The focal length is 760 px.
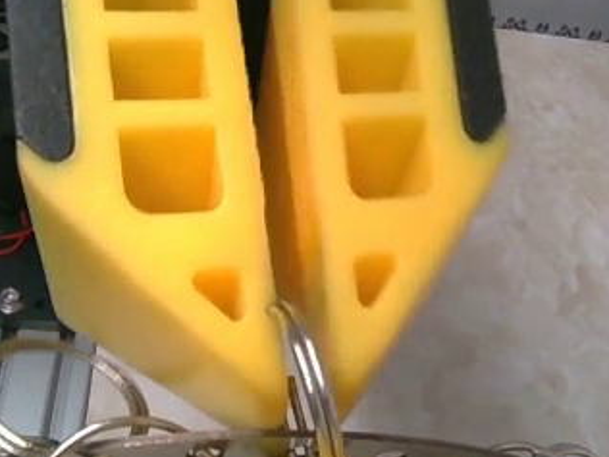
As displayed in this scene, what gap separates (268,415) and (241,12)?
65 millimetres

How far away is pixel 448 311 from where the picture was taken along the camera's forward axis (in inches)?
18.18

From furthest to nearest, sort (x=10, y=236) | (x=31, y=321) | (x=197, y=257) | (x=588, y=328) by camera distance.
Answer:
(x=588, y=328) > (x=10, y=236) > (x=31, y=321) > (x=197, y=257)

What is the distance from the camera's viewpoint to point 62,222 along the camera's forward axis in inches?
3.16

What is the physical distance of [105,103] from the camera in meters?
0.082

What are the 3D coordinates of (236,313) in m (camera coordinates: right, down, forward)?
(-0.007, 0.009, 0.083)

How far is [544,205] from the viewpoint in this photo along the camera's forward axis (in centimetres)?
54.0

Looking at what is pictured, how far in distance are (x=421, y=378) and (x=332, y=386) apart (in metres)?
0.357

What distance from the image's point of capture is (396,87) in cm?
9.7

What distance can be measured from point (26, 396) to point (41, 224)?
325mm

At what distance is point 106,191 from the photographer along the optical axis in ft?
0.264

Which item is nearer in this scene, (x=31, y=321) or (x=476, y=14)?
(x=476, y=14)

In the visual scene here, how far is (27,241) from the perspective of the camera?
1.414 feet

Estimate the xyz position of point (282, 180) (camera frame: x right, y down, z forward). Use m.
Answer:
(-0.003, -0.006, 0.095)

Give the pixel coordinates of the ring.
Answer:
(307,392)

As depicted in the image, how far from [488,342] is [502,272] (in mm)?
58

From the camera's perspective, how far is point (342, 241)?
84mm

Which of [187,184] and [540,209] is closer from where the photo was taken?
[187,184]
